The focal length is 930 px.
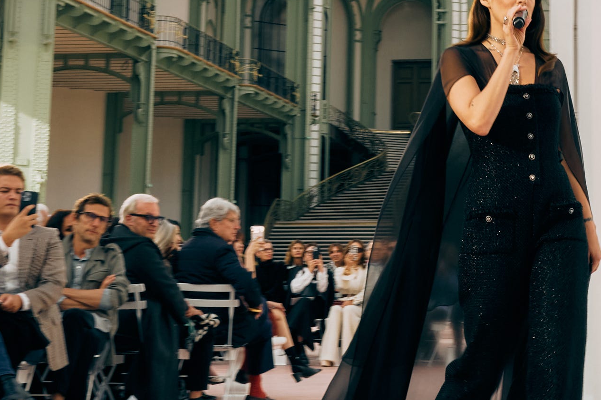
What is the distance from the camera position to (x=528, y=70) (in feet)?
8.48

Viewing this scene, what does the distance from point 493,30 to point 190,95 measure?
19.9 metres

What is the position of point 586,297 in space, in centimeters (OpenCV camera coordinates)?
(74, 25, 240)

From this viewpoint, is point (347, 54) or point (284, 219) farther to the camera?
point (347, 54)

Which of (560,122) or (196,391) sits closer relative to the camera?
(560,122)

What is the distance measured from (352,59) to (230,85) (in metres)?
10.8

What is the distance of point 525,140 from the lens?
2463 mm

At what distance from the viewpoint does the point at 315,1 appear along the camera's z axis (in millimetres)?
25279

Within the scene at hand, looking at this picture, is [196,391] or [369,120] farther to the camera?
[369,120]

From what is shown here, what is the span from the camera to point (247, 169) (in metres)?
27.5

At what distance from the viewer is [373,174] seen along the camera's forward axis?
83.9 feet

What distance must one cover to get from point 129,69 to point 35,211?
14528 mm

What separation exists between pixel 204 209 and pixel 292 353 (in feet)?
8.96

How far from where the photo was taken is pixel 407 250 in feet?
9.14

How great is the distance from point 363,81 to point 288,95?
23.1ft

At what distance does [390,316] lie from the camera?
2.76 meters

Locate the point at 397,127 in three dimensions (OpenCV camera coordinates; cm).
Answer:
(325, -242, 3118)

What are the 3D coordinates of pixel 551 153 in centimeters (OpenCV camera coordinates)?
(66, -12, 247)

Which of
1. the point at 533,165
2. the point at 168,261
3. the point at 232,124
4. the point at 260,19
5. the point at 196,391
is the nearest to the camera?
the point at 533,165

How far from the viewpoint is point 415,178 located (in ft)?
9.18

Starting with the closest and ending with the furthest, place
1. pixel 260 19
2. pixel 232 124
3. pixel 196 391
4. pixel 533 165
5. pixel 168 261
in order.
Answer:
pixel 533 165
pixel 196 391
pixel 168 261
pixel 232 124
pixel 260 19

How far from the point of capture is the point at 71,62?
58.6 ft

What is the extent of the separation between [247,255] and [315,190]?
1508 cm
